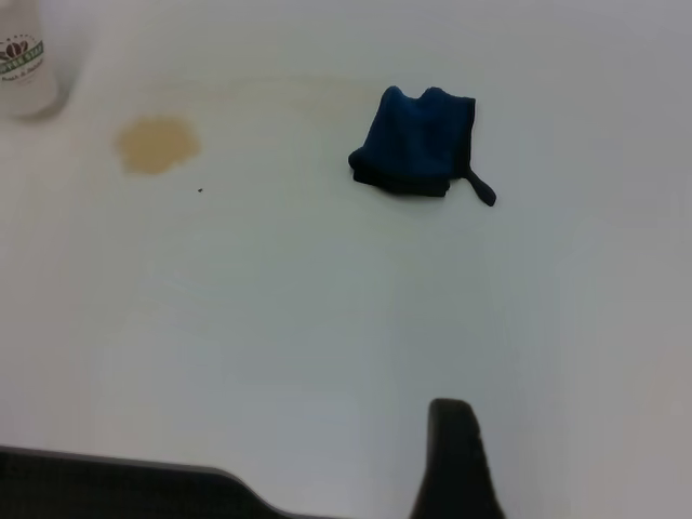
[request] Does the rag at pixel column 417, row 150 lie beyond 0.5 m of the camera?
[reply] yes
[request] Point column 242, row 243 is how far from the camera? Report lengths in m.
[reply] about 0.566 m
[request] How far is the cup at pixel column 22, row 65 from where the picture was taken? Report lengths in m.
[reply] about 0.584 m
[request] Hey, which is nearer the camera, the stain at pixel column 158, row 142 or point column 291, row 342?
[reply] point column 291, row 342
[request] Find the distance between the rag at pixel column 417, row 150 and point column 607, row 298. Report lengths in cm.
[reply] about 20.7 cm
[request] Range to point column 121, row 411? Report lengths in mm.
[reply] about 488 mm
